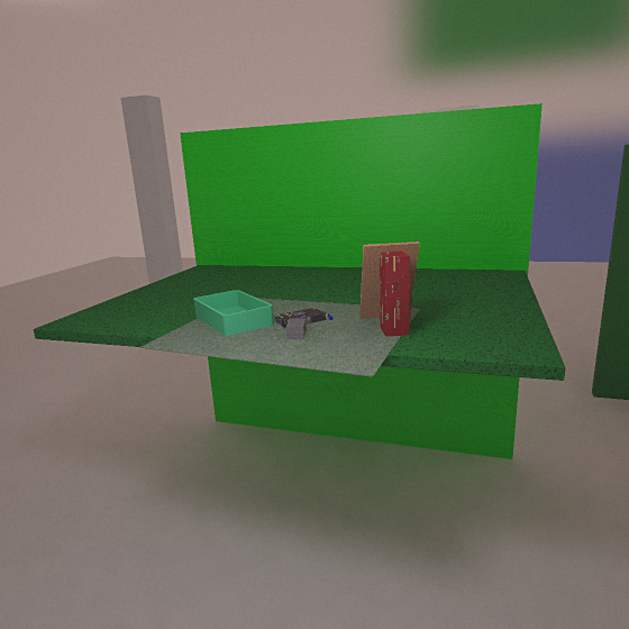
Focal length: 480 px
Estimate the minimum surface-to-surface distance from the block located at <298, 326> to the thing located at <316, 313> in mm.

16

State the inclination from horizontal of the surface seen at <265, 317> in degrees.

90

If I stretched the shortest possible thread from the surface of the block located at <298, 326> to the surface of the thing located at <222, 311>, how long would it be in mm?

62

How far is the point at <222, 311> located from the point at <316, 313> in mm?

270

